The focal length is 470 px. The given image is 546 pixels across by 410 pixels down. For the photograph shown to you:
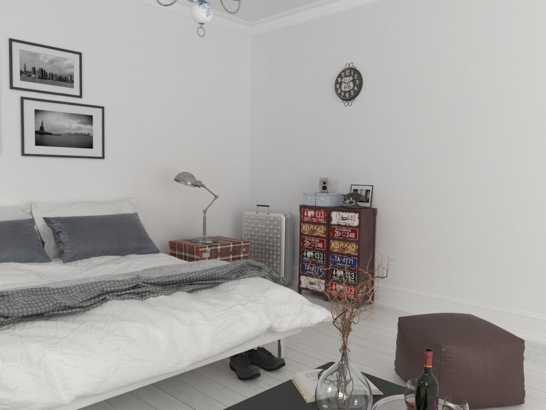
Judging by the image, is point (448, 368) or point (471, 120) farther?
point (471, 120)

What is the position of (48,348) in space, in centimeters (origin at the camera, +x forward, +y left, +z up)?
(197, 94, -60)

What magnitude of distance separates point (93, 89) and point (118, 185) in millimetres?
915

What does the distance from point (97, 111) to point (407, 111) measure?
112 inches

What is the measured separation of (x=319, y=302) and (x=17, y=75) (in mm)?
3331

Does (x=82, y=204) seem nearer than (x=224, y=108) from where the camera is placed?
Yes

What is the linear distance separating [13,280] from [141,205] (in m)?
1.83

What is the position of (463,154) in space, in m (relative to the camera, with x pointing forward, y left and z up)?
(3.97, -1.60, 0.43)

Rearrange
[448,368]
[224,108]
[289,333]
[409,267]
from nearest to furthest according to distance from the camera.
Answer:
[448,368] < [289,333] < [409,267] < [224,108]

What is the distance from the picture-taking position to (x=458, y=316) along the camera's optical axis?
2.79 metres

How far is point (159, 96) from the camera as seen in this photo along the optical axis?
4.84 m

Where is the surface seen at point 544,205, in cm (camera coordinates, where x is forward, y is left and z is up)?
(356, -204, 0)

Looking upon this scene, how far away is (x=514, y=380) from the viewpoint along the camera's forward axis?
2512 millimetres

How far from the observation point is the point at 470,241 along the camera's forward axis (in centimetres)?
395

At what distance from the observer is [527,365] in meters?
3.14

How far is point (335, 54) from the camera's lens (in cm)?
484

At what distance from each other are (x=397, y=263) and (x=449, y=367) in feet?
6.57

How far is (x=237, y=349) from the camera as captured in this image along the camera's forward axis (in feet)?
8.87

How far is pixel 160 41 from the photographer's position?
4.82m

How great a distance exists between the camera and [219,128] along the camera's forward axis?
544cm

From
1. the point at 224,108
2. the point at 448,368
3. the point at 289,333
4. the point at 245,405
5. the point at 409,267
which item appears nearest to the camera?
the point at 245,405

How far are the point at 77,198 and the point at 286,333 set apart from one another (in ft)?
7.96

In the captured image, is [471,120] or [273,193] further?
[273,193]
